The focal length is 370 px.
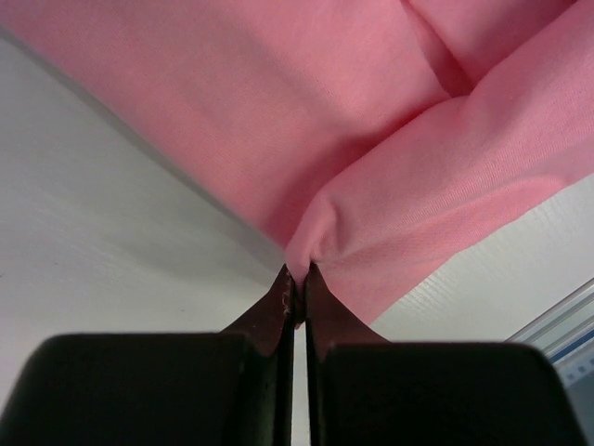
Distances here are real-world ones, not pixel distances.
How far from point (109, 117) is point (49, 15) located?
2.9cm

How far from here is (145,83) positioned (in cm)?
10.8

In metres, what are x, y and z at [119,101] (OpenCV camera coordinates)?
(-0.055, -0.037, 0.109)

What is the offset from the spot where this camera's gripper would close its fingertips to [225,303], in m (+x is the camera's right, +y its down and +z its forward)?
(-0.034, 0.018, 0.019)

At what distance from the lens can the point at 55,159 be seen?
0.12 metres

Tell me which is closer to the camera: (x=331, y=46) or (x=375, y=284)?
(x=331, y=46)

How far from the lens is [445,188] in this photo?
13.2 cm

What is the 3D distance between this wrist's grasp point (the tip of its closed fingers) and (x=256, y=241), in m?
0.02

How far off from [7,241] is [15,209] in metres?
0.01

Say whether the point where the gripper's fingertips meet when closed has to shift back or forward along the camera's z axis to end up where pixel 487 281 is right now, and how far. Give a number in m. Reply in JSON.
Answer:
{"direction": "forward", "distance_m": 0.062}

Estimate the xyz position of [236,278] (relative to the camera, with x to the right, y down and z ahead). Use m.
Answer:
(-0.029, 0.024, 0.162)

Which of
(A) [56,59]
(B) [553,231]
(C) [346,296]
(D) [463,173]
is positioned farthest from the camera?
(B) [553,231]

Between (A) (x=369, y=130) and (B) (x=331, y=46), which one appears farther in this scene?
(A) (x=369, y=130)

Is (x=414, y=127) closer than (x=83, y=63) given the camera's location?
No

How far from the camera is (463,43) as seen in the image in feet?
0.42

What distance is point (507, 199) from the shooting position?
0.489 feet

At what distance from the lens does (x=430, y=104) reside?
0.459 ft

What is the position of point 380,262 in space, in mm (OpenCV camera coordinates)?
(33, 16, 154)

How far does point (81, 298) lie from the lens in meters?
0.15

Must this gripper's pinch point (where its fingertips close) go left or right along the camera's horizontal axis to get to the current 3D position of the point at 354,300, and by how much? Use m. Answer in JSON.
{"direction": "right", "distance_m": 0.027}

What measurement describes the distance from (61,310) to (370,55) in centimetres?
15.5

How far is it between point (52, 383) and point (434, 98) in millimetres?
144

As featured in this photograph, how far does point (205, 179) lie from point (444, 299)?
0.503 ft

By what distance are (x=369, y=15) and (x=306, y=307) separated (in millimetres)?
92

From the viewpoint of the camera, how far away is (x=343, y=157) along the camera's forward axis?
0.14 m

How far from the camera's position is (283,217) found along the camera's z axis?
14.7 cm

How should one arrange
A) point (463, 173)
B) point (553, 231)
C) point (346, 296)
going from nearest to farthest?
point (463, 173) → point (346, 296) → point (553, 231)
